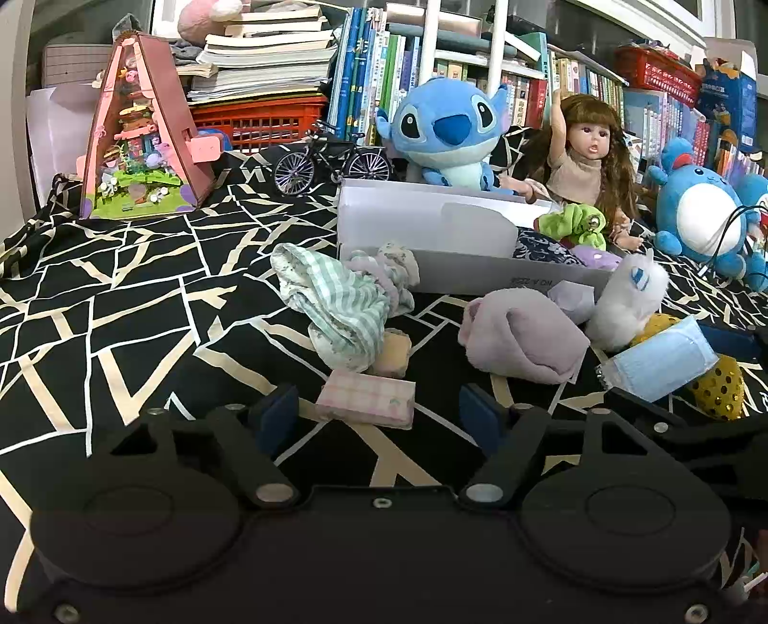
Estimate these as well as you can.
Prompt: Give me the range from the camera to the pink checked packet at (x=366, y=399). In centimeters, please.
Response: The pink checked packet at (x=366, y=399) sits about 15.3cm away.

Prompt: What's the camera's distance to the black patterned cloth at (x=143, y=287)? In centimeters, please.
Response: Roughly 23.0cm from the viewpoint.

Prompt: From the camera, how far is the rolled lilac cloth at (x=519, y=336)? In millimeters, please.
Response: About 174mm from the camera.

